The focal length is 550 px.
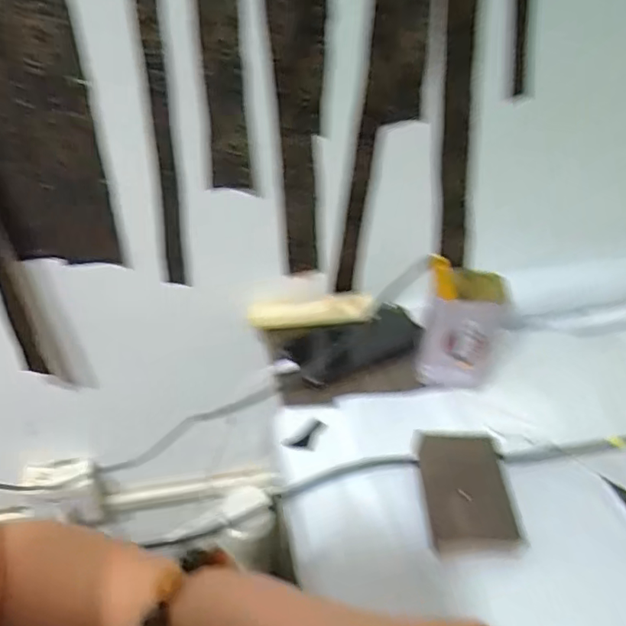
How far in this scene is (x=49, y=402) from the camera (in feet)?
2.29

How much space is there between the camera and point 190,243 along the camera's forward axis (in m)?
0.63

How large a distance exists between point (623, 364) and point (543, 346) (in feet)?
0.29

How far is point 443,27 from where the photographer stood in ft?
1.69

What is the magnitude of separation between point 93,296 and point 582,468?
1.772 feet

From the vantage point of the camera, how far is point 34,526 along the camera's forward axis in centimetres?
34.3

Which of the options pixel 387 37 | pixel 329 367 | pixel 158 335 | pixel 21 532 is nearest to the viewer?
pixel 21 532

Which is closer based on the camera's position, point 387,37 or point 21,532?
point 21,532

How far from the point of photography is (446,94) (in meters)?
0.56

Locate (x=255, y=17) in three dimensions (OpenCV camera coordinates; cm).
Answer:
(-4.8, -24.6, 45.7)

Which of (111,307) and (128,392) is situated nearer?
(111,307)

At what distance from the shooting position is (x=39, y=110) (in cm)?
50.5

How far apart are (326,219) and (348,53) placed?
179 millimetres

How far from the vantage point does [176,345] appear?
0.70 m

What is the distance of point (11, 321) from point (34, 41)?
0.30m

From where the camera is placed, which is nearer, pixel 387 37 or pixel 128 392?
pixel 387 37

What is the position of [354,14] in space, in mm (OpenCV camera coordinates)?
(37, -270, 497)

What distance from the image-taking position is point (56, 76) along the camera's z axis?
1.615 feet

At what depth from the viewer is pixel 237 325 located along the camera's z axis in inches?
26.89

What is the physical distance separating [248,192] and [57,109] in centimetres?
19.5

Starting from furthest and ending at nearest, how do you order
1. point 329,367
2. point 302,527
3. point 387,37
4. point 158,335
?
point 158,335
point 329,367
point 387,37
point 302,527

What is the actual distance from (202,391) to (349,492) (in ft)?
1.05

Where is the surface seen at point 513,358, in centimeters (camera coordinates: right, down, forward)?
(22.8, 5.1, 62.4)
